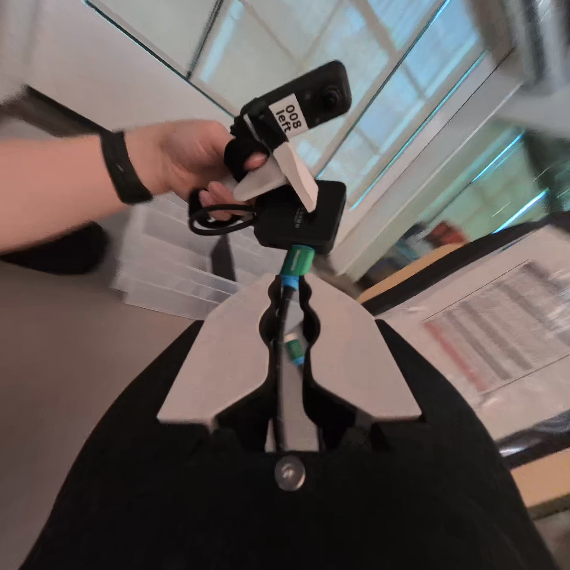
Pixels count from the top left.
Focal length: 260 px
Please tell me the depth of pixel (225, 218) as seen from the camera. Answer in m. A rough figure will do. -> 0.28 m
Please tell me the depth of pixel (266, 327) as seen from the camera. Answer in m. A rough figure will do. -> 0.10 m
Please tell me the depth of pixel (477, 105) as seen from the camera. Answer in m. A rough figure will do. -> 2.81 m
